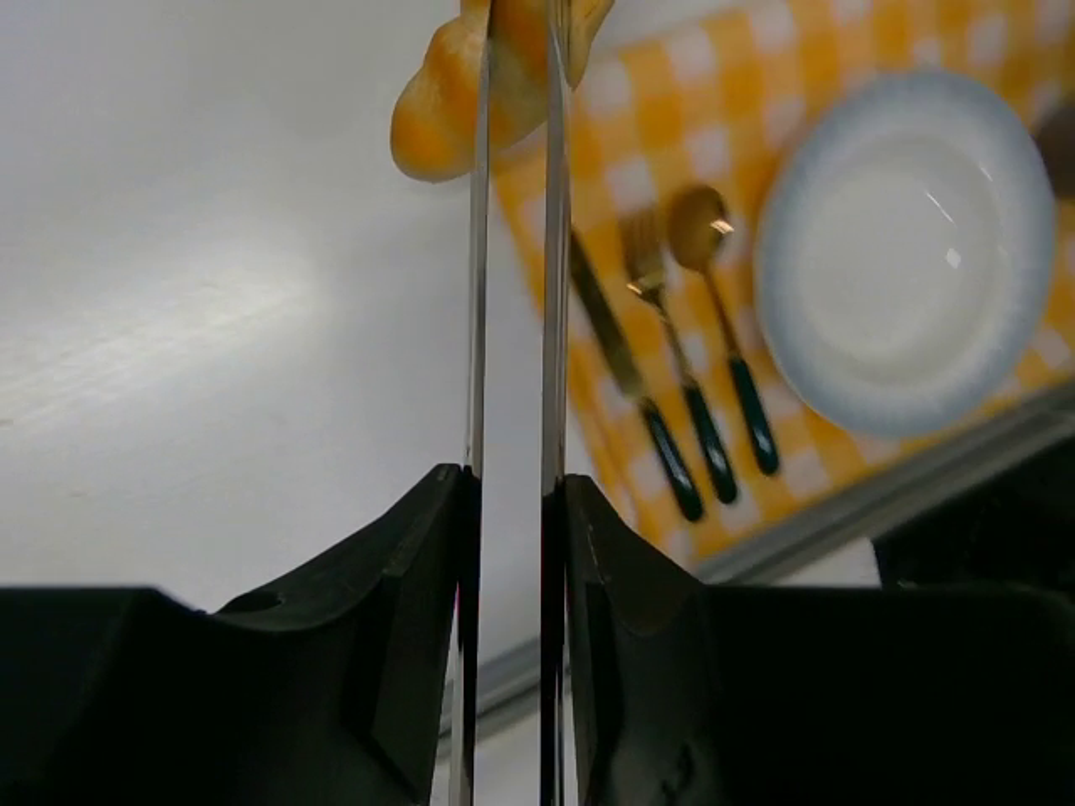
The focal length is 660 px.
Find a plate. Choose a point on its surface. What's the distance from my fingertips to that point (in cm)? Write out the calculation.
Where the fingertips would meet: pixel (510, 483), depth ≈ 14.9 cm
Plate: pixel (904, 251), depth ≈ 41.1 cm
Ahead = object depth − fingertip depth = 41.1 − 14.9 = 26.2 cm
Right of the fingertips ≈ 23.7 cm
Down from the fingertips ≈ -11.6 cm
Total distance = √(ahead² + right² + down²) = √(26.2² + 23.7² + (-11.6)²) = 37.2 cm
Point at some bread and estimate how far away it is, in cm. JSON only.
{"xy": [434, 116], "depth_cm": 21.2}
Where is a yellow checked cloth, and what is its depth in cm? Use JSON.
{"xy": [711, 101], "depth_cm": 35.5}
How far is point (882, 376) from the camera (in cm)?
40.6
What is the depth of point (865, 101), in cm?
35.2
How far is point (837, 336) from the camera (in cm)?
40.7
